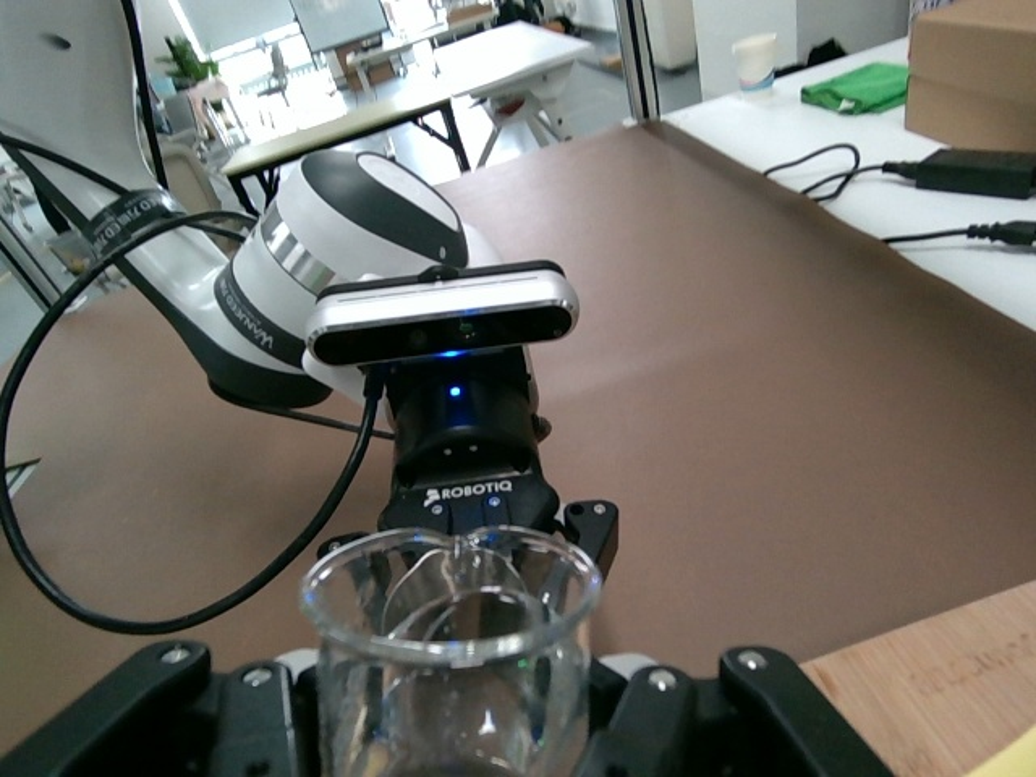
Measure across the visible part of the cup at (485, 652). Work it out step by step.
Actual size ~ 5.1 cm
Opposite edges: (319, 652), (588, 652)
Size in the image = 588 - 319 = 269 px
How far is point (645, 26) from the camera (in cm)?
109.6
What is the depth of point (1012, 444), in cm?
38.0
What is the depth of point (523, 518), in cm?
23.9
